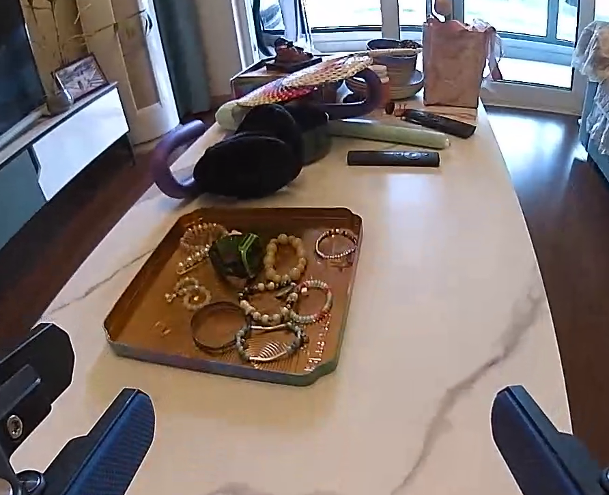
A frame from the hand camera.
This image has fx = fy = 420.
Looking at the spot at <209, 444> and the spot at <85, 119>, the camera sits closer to the spot at <209, 444>.
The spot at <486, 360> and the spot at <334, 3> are 3.66 m apart.
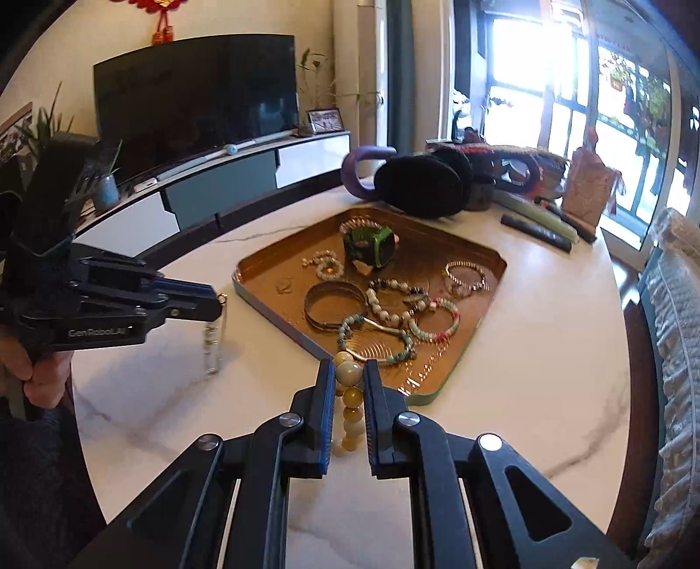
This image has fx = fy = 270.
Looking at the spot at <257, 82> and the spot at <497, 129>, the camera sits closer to the spot at <257, 82>.
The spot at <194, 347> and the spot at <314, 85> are 1.71 m apart.
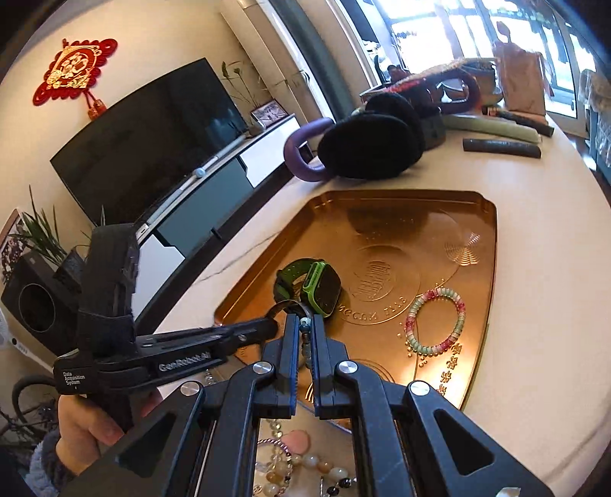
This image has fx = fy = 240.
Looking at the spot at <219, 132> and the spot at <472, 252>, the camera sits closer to the spot at <472, 252>.
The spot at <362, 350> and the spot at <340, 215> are 0.19 m apart.
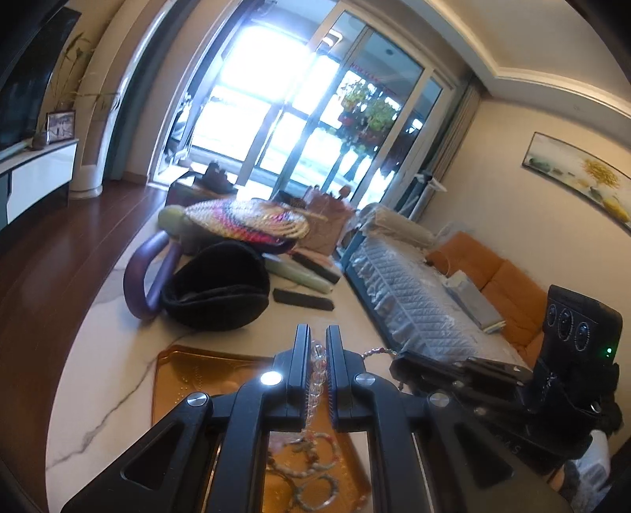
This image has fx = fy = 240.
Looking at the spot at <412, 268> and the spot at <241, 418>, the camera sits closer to the spot at <241, 418>.
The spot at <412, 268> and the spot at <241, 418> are 1.34 m apart.
